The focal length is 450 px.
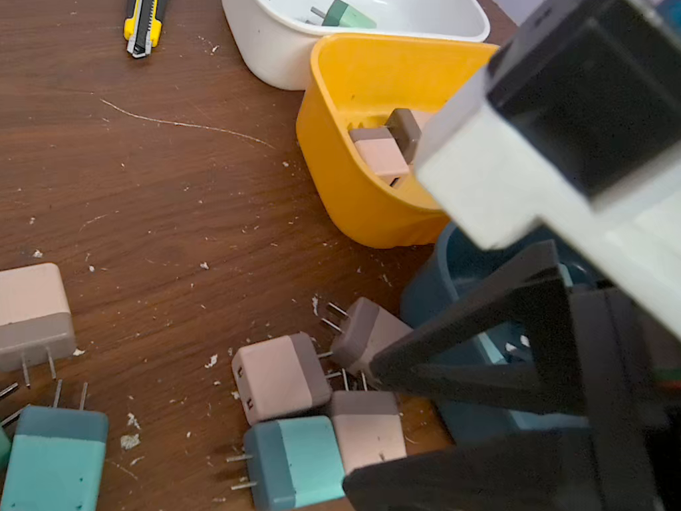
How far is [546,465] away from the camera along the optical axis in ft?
0.403

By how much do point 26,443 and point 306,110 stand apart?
0.287 meters

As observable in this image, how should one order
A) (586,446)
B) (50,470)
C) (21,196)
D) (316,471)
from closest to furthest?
1. (586,446)
2. (50,470)
3. (316,471)
4. (21,196)

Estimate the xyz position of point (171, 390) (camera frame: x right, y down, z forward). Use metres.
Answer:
(-0.097, 0.073, 0.239)

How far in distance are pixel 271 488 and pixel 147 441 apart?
7.0cm

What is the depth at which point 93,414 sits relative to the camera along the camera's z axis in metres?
0.192

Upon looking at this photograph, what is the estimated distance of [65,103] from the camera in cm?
30.2

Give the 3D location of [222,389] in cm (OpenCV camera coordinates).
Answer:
(-7.0, 7.5, 25.3)

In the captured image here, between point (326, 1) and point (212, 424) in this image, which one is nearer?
point (212, 424)

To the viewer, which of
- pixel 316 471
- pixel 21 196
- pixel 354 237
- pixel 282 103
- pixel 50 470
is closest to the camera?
pixel 50 470

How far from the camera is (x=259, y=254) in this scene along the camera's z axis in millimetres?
314

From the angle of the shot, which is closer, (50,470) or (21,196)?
(50,470)

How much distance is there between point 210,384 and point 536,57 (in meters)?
0.218

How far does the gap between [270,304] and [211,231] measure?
64 mm

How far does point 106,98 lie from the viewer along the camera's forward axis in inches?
12.65

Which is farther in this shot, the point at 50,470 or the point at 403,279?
the point at 403,279

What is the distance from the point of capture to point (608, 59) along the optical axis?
0.306 feet

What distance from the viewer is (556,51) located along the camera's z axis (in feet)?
0.311

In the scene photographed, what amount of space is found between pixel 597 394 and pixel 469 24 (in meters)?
0.440

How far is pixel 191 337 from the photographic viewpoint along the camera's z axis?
0.260m

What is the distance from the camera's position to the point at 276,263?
1.042 feet

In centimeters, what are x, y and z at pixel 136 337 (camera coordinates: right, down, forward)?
(-12.1, 4.6, 24.4)

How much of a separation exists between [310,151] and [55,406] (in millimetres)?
249
